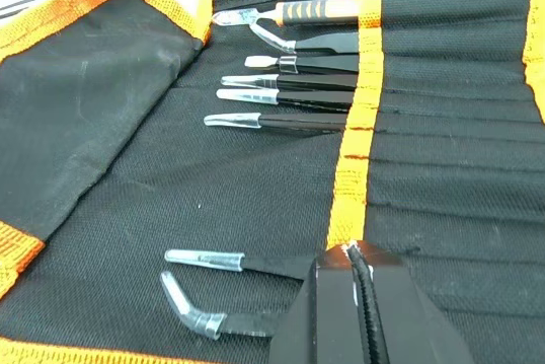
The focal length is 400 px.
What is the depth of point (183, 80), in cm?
18.2
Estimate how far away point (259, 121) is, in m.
0.152
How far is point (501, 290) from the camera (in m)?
0.104
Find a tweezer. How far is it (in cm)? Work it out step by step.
Pixel: (324, 123)
Endpoints: (204, 122), (345, 122)
Size in the image = 345 - 204 = 141 px
Physical size ≈ 5.6 cm
Depth = focal length · physical size / size in the image = 400 · 5.6 / 141 = 15.9 cm
